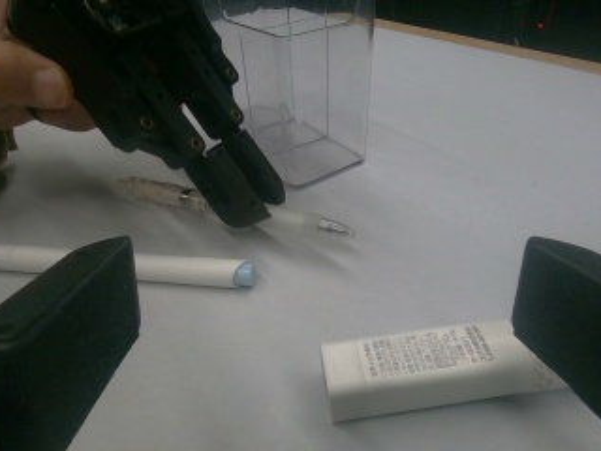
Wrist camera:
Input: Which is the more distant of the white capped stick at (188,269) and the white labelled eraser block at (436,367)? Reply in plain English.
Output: My answer is the white capped stick.
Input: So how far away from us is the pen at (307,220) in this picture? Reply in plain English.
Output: Looks like 20.1 cm.
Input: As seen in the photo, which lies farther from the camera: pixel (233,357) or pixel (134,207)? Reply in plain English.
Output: Pixel (134,207) lies farther out.
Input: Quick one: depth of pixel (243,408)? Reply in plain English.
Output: Estimated at 14.0 cm.
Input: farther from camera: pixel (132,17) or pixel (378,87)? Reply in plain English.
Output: pixel (378,87)
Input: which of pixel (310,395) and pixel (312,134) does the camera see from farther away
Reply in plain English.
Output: The farther one is pixel (312,134).
